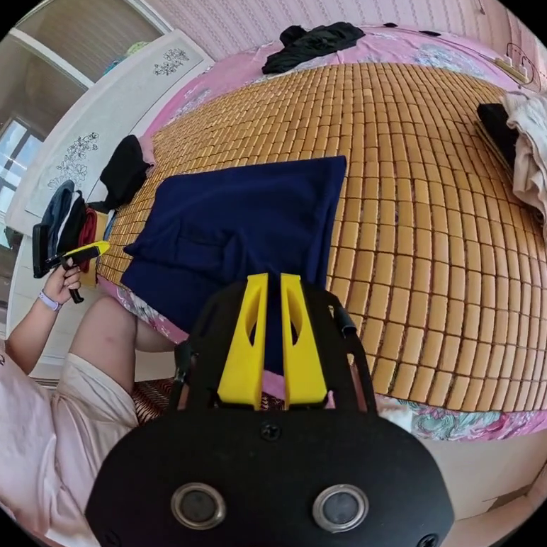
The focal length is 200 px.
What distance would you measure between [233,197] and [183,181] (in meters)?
0.18

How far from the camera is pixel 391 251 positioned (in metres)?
0.21

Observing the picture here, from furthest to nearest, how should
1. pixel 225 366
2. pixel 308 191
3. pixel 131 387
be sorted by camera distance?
pixel 131 387, pixel 308 191, pixel 225 366

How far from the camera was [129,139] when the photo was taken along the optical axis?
0.58m

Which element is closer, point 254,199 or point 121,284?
point 254,199

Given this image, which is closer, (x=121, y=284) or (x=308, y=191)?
(x=308, y=191)

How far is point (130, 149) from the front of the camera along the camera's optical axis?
56.5cm

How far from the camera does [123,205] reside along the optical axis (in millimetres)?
621

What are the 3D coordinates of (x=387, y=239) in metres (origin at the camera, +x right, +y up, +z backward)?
(0.139, 0.042, -0.216)

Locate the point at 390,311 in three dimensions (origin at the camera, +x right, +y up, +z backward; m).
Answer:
(0.128, -0.041, -0.193)

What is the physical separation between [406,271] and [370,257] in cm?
4.6

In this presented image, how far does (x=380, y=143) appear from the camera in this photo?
10.35 inches

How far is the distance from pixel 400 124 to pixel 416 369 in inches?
15.43

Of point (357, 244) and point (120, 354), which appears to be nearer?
point (357, 244)

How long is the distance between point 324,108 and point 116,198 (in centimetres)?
71.4

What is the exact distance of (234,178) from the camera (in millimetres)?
346

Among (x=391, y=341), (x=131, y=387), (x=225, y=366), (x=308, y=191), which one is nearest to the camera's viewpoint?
(x=225, y=366)

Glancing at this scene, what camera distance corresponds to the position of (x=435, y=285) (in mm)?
179

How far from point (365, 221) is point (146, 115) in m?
1.50

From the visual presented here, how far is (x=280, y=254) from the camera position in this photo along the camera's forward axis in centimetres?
25.9

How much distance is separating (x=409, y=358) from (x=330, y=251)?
15.7 cm

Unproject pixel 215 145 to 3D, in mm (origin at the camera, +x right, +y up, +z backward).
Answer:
(-153, 342, -452)

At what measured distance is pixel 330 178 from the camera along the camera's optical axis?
250mm
